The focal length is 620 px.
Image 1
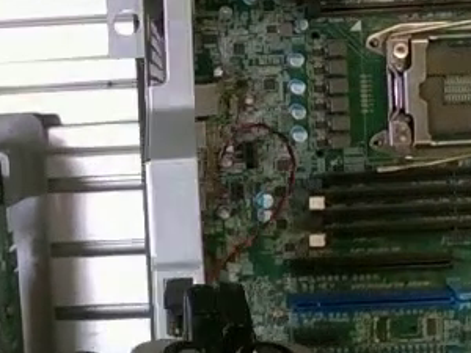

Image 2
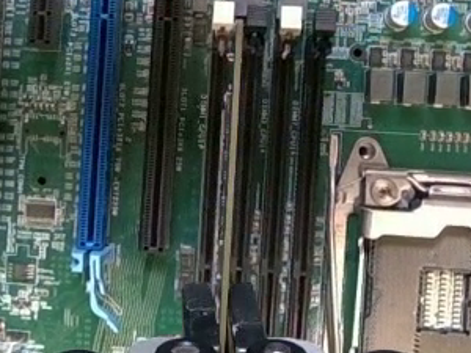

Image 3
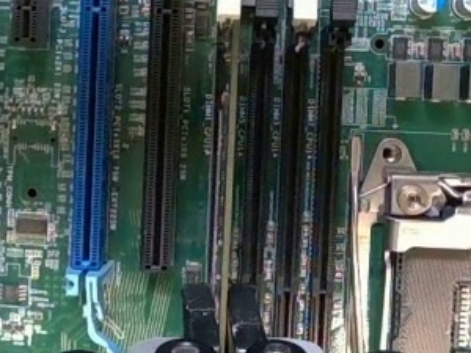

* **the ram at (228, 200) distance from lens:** 18cm
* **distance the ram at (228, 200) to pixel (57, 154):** 5cm
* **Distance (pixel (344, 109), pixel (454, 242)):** 5cm
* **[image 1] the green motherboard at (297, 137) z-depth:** 34cm
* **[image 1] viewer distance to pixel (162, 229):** 20cm
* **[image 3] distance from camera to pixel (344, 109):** 18cm
